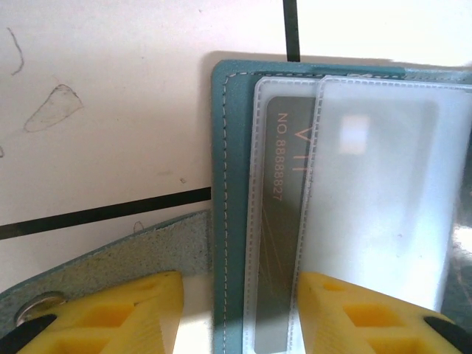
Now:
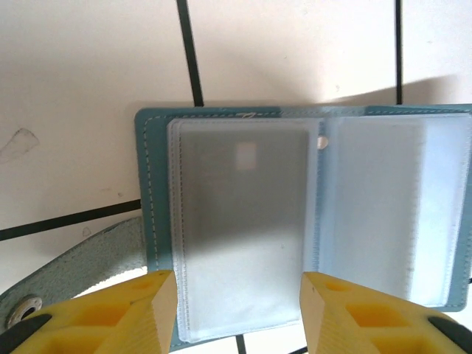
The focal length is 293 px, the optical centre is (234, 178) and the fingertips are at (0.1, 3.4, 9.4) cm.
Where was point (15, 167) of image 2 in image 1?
[51, 137]
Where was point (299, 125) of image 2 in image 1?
[429, 92]
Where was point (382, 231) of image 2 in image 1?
out of view
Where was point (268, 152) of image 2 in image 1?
[384, 131]
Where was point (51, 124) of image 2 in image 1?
[99, 80]
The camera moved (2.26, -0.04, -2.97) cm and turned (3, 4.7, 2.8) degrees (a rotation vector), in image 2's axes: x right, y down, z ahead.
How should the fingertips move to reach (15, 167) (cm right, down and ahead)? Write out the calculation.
Same point in image 1: (51, 137)
Lens distortion: small
Without the rotation = (51, 137) rotated by (-3, -4.7, -2.8) degrees = (15, 161)
Disparity in y = 161 - 167 = -6 px, too small to triangulate
Depth by eye ~ 10.0 cm
Right of the camera = (x - centre x) * depth / focal length = (15 - 234) * 10.0 / 293 = -7.5 cm
Down from the camera = (y - centre y) * depth / focal length = (167 - 178) * 10.0 / 293 = -0.4 cm
From the fingertips = (right, down, depth) - fingertips = (-7.5, -0.4, 10.0) - (0.1, 3.4, 9.4) = (-7.6, -3.8, 0.6) cm
Is that point where the fingertips would close? no
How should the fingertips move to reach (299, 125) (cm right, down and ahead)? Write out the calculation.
Same point in image 1: (429, 92)
Lens distortion: small
Without the rotation = (429, 92) rotated by (-3, -4.7, -2.8) degrees = (390, 104)
Disparity in x = 390 - 299 = 91 px
Pixels from centre = 390 - 234 = 156 px
Depth = (focal length * move right - pixels from centre * move ahead) / disparity = (293 * 2.26 - 156 * (-2.97)) / 91 = (662.18 - (-463.32)) / 91 = 1125.5 / 91 = 12.4 cm
Right of the camera = (x - centre x) * depth / focal length = (299 - 234) * 12.4 / 293 = 2.8 cm
Down from the camera = (y - centre y) * depth / focal length = (125 - 178) * 12.4 / 293 = -2.2 cm
From the fingertips = (right, down, depth) - fingertips = (2.8, -2.2, 12.4) - (0.1, 3.4, 9.4) = (2.7, -5.6, 3.0) cm
Is that point where the fingertips would close? no
